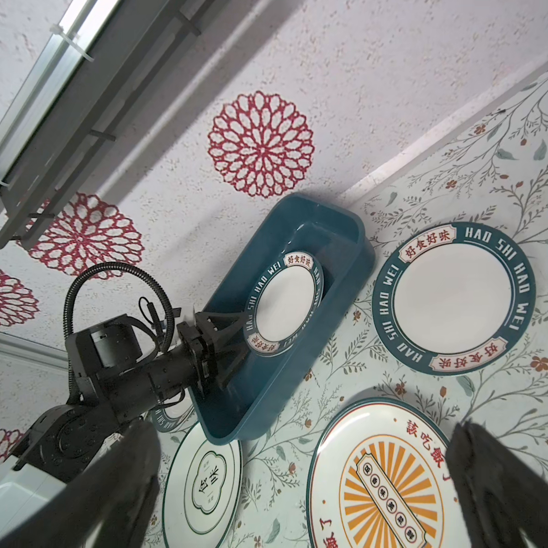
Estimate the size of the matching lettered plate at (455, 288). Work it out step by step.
True size ≈ 17.4 cm
Edge pixels: (415, 236), (492, 360)
Size in pixels = √((492 - 415)² + (360 - 236)²) = 146 px
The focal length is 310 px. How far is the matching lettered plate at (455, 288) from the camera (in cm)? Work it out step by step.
Depth = focal length · true size / size in pixels = 310 · 17.4 / 146 = 36.9 cm
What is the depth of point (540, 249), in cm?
33.1
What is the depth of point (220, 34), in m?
0.39
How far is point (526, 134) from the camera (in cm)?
40.3
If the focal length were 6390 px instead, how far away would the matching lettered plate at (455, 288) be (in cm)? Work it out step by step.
Depth = focal length · true size / size in pixels = 6390 · 17.4 / 146 = 761.5 cm
